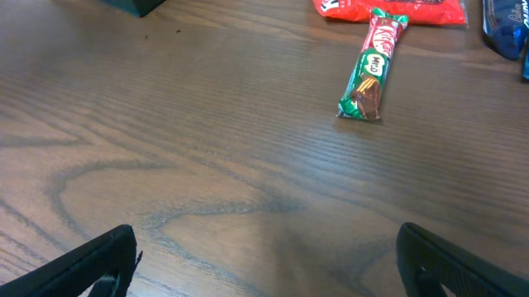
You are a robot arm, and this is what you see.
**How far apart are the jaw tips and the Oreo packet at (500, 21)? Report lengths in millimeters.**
305

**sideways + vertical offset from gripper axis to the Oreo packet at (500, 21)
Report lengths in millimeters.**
right 218; up 75

